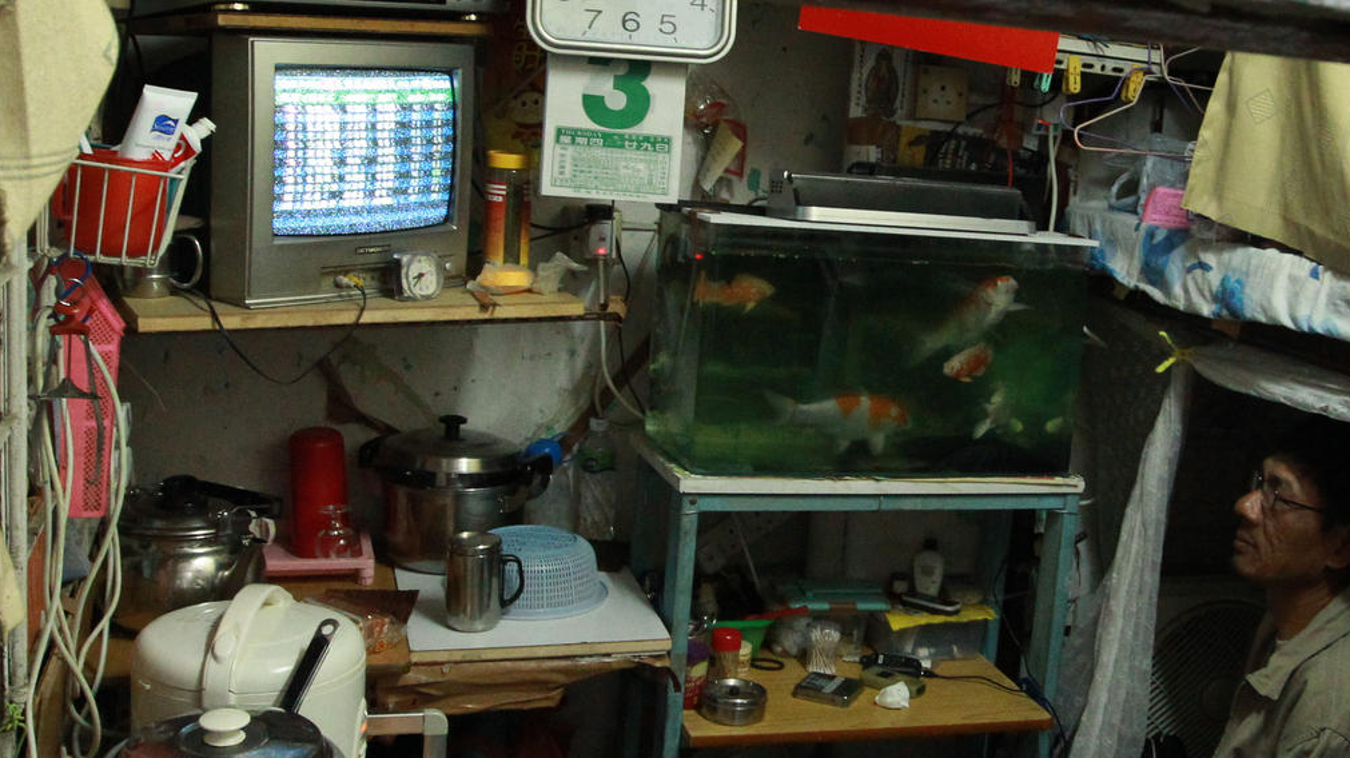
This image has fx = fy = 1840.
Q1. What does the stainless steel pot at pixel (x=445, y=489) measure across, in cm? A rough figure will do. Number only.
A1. 25

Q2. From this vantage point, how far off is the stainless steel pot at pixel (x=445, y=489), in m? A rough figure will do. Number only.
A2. 2.57

